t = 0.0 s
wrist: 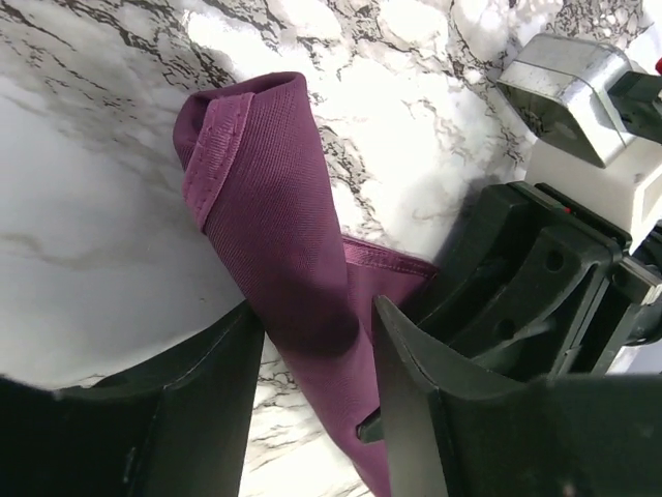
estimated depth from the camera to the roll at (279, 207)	4.1 inches
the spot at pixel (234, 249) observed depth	4.3 inches
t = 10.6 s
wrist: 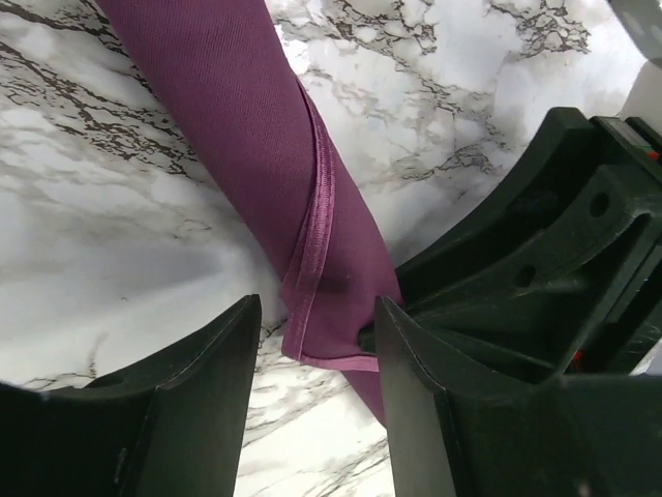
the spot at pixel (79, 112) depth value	4.6 inches
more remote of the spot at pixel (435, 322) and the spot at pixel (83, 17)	the spot at pixel (435, 322)
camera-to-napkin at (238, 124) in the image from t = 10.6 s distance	4.9 inches
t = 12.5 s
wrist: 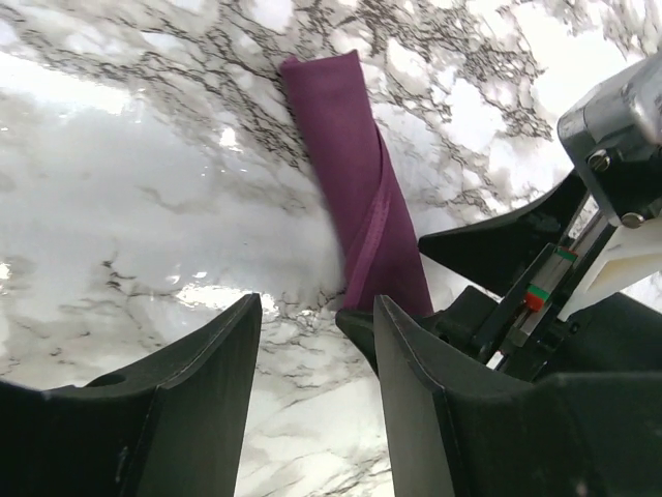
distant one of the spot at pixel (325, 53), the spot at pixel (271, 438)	the spot at pixel (271, 438)
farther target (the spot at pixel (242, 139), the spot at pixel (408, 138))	the spot at pixel (408, 138)
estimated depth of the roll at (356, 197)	9.0 inches
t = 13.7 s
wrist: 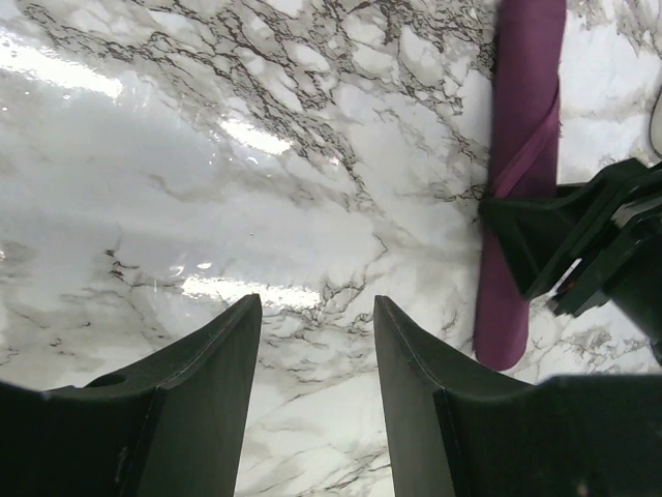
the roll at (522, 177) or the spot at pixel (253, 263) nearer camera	the spot at pixel (253, 263)
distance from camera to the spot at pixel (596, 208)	7.5 inches
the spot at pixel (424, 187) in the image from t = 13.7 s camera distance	10.5 inches
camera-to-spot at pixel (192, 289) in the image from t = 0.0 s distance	5.2 inches
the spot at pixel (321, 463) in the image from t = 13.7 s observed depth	11.3 inches
